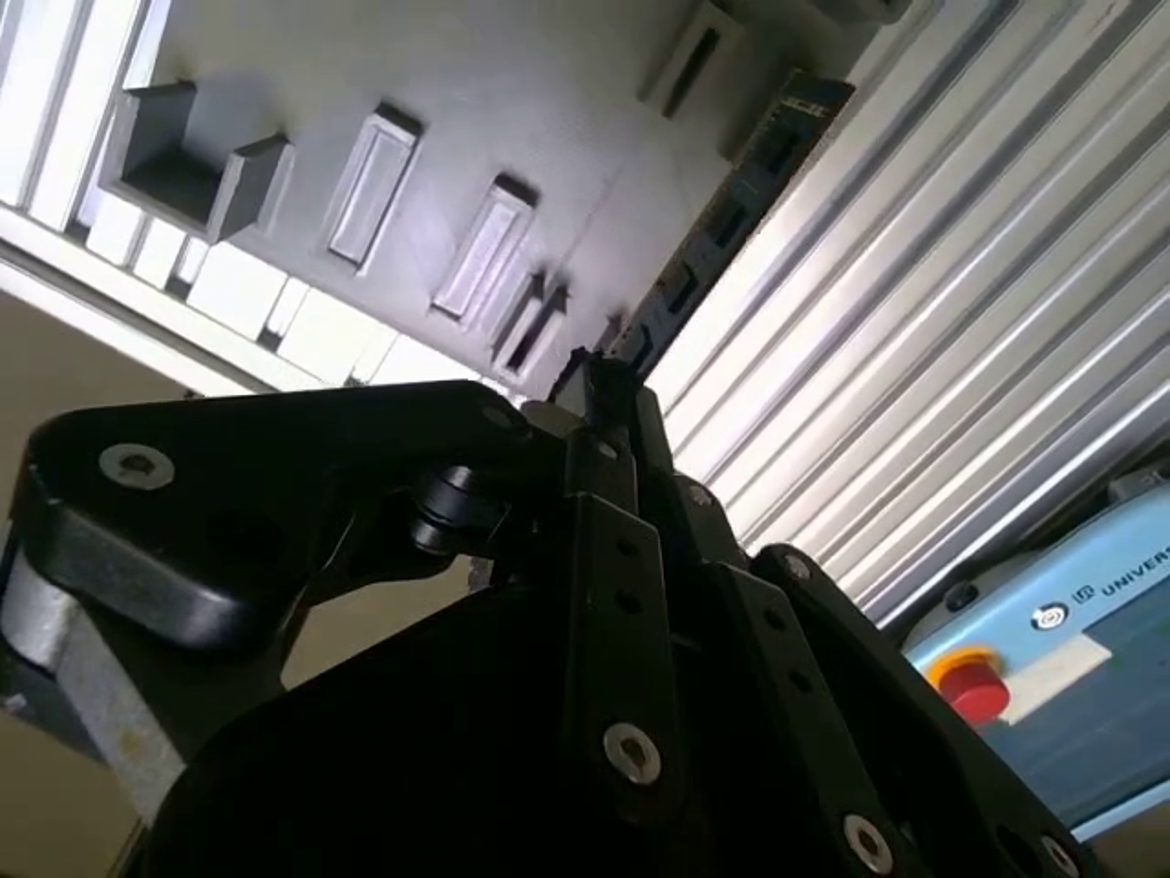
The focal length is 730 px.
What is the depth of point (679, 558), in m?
0.108
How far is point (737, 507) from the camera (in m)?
0.351
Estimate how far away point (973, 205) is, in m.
0.281
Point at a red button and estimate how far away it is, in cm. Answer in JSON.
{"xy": [973, 686], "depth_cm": 33.3}
